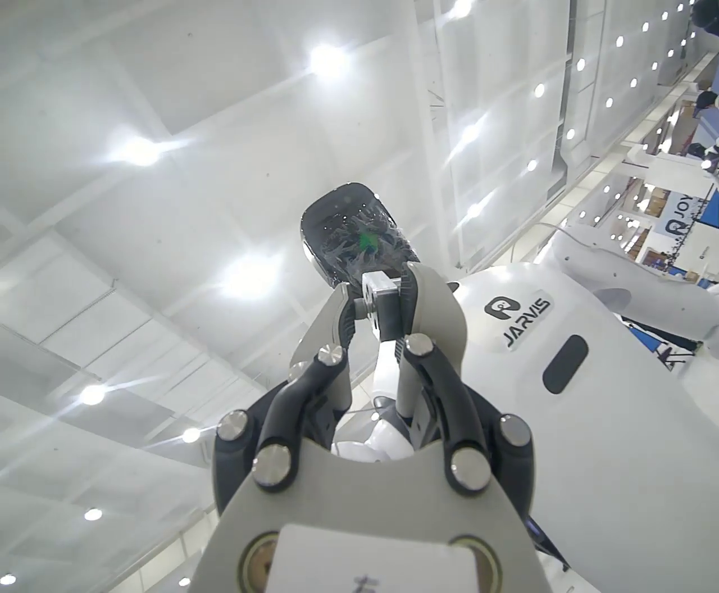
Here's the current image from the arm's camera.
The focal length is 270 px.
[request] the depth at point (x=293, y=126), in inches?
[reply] Looks like 115.1 in.
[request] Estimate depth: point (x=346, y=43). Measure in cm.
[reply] The camera is 273.1 cm from point (x=346, y=43).
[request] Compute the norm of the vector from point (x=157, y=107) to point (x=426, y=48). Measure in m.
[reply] Looks like 2.896 m.
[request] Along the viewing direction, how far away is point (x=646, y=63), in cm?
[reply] It's 432.0 cm away.
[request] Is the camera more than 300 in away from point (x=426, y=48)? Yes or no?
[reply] No.
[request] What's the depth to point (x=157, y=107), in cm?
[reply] The depth is 239.0 cm.
